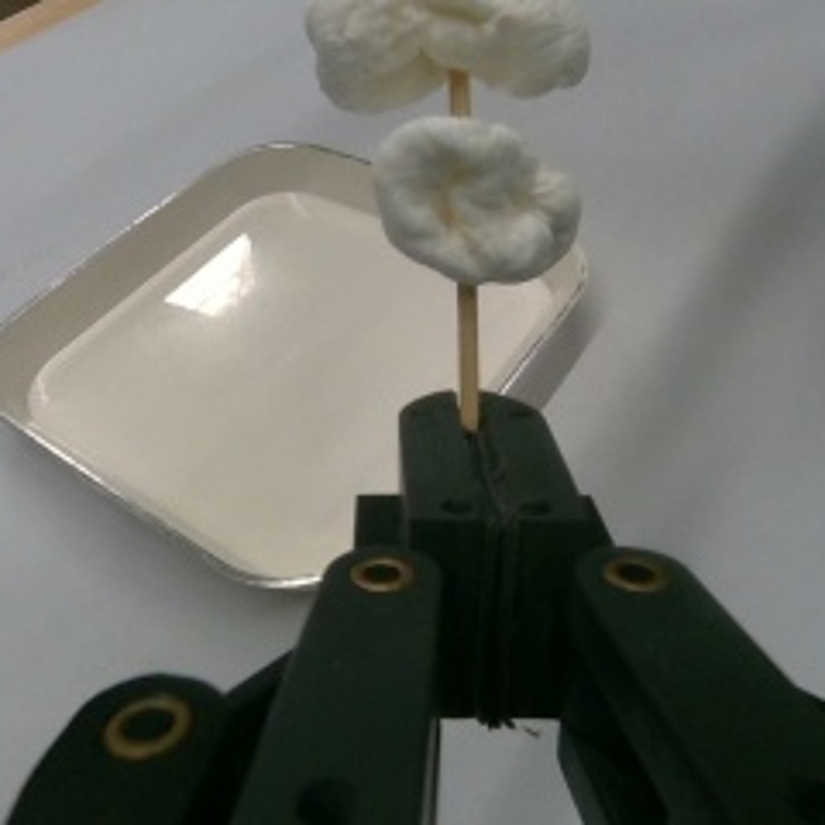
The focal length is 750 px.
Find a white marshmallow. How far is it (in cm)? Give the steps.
Pixel: (476, 207)
Edges: (378, 152), (568, 248)
Size in pixels = sqrt((568 - 378)**2 + (248 - 152)**2) = 213 px
Actual size ~ 2.9 cm
Distance = focal length * actual size / size in pixels = 750 * 2.9 / 213 = 10.2 cm
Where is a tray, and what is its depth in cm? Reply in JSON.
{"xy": [207, 369], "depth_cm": 23.8}
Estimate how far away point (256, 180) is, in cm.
29.0
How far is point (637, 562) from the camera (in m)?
0.074
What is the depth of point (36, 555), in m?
0.202
